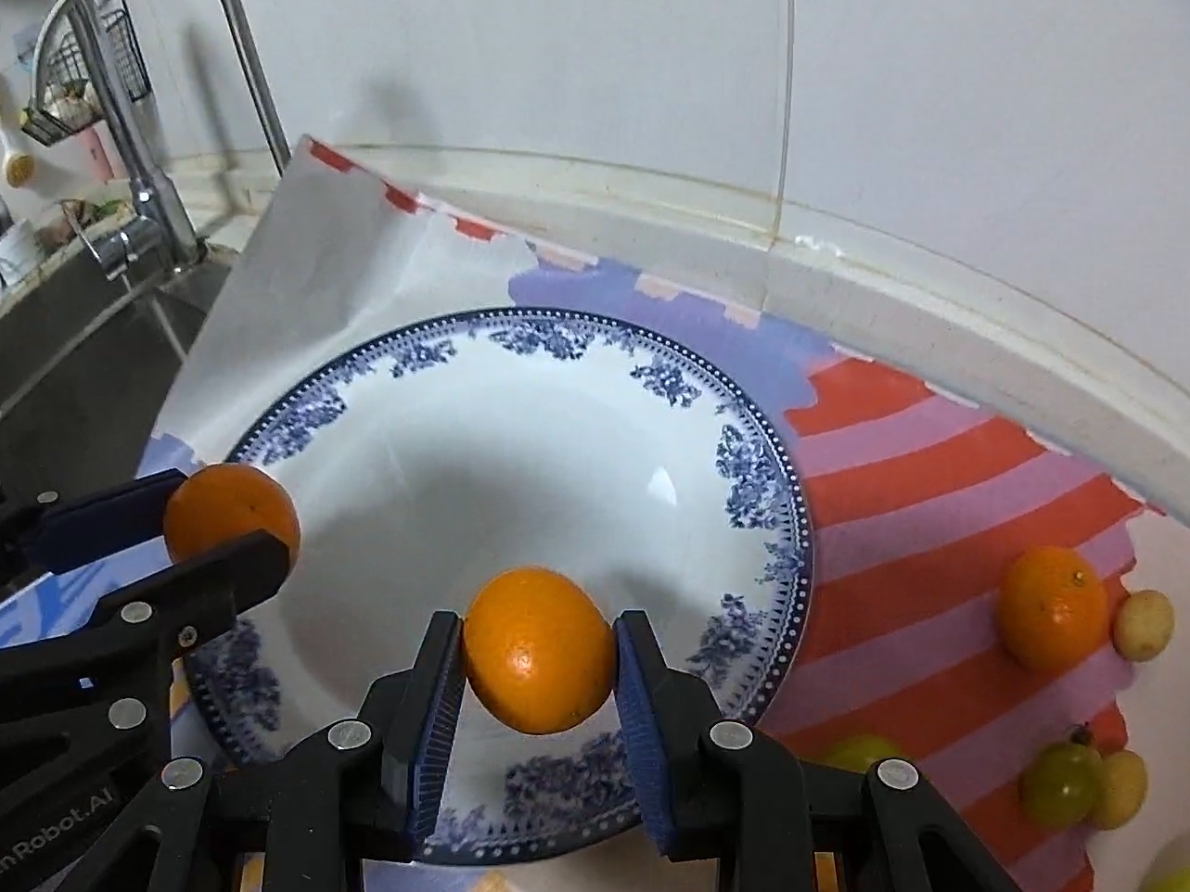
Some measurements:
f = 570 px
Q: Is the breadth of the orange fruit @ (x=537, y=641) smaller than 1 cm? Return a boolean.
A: False
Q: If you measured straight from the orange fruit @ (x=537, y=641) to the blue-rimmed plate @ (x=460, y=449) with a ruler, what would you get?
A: 12.5 cm
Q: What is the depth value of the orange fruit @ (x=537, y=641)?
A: 10.3 cm
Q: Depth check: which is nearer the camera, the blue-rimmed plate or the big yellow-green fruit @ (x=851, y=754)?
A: The big yellow-green fruit
